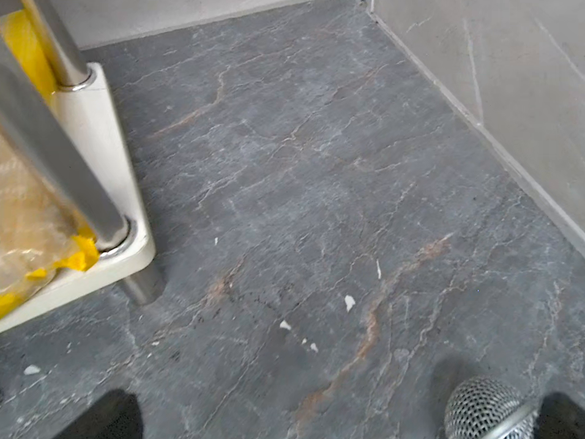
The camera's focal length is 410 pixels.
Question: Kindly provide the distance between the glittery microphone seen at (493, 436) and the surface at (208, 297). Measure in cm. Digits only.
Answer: 19.6

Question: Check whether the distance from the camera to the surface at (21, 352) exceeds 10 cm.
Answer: yep

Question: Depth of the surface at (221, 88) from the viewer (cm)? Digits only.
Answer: 43.5

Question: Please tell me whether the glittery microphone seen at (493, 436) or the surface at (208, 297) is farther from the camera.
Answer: surface at (208, 297)

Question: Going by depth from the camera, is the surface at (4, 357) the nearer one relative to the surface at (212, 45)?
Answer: yep

